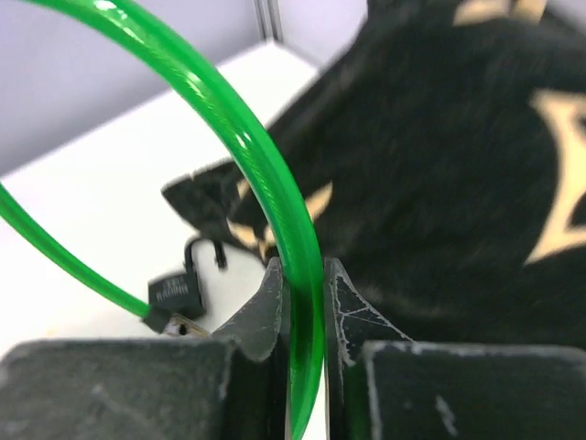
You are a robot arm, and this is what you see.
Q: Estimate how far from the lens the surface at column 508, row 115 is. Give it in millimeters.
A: The depth is 241 millimeters.
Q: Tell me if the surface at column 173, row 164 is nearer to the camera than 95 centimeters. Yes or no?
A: Yes
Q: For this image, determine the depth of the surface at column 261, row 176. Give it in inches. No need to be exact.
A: Close to 4 inches.
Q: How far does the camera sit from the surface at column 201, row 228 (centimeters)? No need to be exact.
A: About 47 centimeters.
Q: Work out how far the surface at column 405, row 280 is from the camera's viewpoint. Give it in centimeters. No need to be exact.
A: Approximately 26 centimeters.
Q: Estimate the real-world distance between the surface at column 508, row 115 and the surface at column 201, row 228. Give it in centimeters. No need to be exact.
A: Straight line: 34 centimeters.
